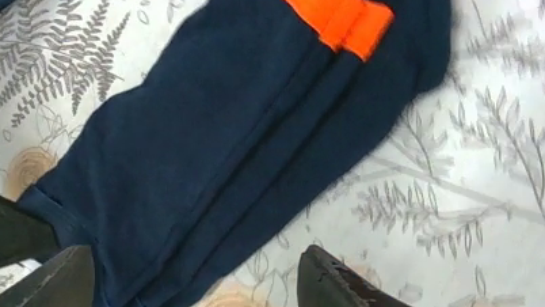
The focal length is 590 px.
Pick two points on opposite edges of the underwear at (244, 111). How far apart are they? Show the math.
Physical span ≈ 9.7 cm
Opposite edges: (173, 40), (323, 191)
Apparent span = √((323 − 173)² + (191 − 40)²) = 213 px
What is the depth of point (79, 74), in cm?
32.1
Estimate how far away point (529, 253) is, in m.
0.203
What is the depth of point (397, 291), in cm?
22.1
